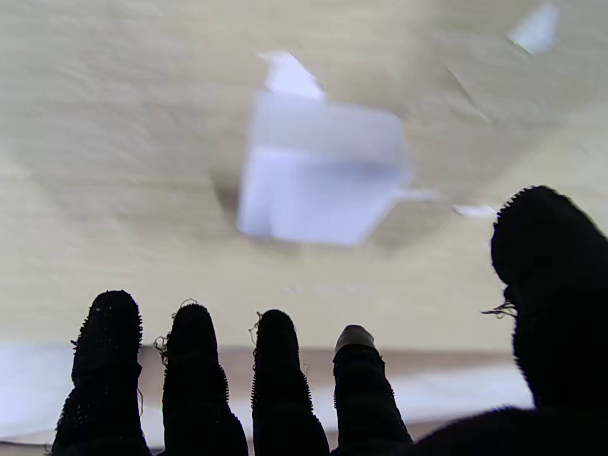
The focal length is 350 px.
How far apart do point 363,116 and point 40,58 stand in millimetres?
118

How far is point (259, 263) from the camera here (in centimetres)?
25.7

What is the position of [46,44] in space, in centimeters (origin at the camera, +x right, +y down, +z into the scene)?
(-8.6, -6.2, 11.0)

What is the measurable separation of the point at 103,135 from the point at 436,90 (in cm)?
13.7

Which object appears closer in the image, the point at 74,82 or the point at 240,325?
the point at 74,82

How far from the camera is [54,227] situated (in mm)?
209

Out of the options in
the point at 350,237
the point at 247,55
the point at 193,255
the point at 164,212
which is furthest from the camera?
the point at 193,255

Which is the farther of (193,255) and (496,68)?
(193,255)

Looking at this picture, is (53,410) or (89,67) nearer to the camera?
(89,67)

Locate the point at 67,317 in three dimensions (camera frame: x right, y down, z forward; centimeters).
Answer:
(-26.9, 10.2, 37.7)

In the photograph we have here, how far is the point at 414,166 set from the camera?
167 millimetres

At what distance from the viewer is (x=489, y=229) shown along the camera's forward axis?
0.716 feet

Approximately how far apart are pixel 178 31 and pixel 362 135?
0.235 ft

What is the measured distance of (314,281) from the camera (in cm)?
28.7

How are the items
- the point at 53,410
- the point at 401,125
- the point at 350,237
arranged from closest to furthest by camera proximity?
the point at 401,125, the point at 350,237, the point at 53,410

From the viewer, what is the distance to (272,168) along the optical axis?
0.399ft

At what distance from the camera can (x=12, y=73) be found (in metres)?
0.118

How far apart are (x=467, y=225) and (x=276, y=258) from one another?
0.125m

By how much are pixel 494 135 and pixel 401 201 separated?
5.4cm

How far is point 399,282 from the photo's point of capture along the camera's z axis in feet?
0.954

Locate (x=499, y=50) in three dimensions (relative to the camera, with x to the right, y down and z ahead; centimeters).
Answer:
(6.4, -5.9, 11.8)

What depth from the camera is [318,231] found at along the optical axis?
0.158m

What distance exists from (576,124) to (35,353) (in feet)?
2.194
